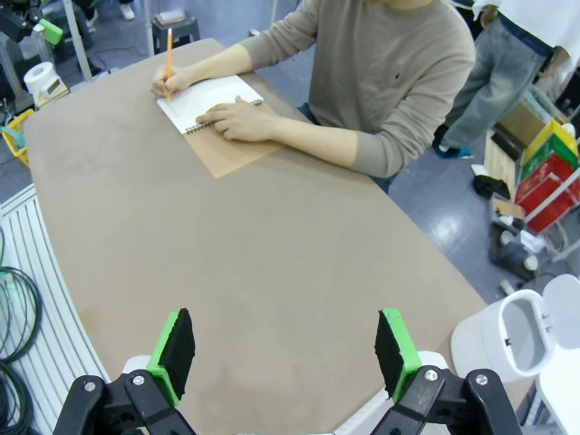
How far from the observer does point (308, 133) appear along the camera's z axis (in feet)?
2.063

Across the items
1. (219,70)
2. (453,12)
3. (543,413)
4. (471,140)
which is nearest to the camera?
(453,12)

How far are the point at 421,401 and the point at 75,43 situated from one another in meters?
2.484

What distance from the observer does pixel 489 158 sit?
2.111m

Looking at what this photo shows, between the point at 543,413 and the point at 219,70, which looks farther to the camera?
the point at 543,413

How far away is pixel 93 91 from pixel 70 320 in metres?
0.561

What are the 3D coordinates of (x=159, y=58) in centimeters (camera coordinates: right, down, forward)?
(-36.5, -46.1, 78.1)

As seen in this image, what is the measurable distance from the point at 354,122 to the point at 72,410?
2.793 ft

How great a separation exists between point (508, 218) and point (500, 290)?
466 mm

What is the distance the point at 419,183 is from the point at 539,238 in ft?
2.664

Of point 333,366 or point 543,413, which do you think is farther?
point 543,413

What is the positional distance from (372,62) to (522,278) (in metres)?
1.739

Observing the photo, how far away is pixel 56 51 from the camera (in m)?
2.039

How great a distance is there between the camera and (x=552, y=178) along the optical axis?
156.5 cm

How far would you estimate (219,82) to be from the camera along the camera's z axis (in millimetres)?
744

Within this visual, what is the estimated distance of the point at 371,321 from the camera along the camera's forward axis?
1.666 feet

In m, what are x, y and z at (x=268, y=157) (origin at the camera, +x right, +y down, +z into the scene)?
(-0.044, -0.136, 0.648)

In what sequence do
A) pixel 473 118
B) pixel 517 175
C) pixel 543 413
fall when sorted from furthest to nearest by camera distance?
pixel 517 175, pixel 473 118, pixel 543 413

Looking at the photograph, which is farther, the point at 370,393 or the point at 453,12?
the point at 453,12

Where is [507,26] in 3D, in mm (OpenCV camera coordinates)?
(1117, -1027, 1213)

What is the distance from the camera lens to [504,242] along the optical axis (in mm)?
1703

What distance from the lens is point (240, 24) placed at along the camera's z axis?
2.494 metres

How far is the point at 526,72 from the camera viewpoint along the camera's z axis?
130.8cm
